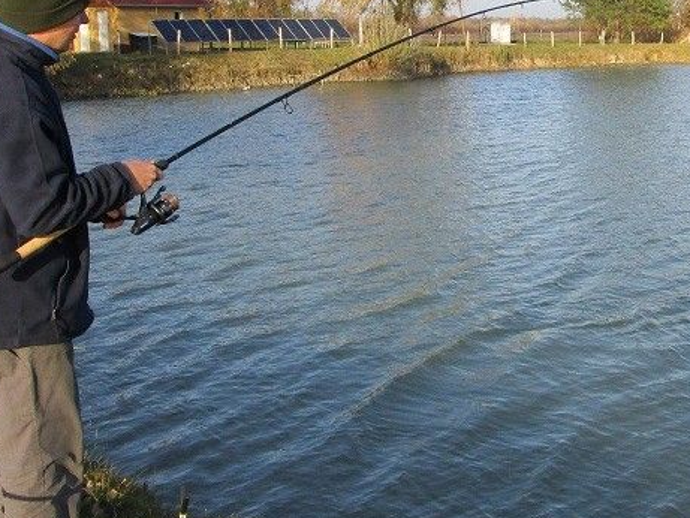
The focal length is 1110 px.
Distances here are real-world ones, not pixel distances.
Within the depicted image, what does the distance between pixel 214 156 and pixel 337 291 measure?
1411cm

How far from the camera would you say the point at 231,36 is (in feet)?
220

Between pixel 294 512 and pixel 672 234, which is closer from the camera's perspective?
pixel 294 512

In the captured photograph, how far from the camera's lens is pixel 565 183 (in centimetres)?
2184

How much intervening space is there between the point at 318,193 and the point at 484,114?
1719 cm

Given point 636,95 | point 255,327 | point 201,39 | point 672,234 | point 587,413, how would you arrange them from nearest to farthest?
point 587,413 < point 255,327 < point 672,234 < point 636,95 < point 201,39

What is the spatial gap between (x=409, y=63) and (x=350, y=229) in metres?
40.3

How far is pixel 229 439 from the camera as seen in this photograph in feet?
29.7

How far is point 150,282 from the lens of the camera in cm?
1446

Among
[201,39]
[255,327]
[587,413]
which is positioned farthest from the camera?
[201,39]

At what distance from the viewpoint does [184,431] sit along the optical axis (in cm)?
918

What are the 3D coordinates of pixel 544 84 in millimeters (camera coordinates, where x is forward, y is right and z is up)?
(52837, 9612, 8428)

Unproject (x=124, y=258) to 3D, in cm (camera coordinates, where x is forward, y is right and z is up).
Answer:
(1587, -299, 3)

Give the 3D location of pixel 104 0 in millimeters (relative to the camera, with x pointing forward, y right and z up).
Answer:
(69339, -14579, 15816)

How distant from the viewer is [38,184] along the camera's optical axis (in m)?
4.16

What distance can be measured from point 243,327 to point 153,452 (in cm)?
361

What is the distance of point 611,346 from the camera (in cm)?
1105

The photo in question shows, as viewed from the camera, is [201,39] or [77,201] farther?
[201,39]

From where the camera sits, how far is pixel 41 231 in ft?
13.7

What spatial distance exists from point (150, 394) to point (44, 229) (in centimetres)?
611

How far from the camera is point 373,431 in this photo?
358 inches

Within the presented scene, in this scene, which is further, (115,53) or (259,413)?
(115,53)

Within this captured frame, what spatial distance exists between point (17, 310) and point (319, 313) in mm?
8535
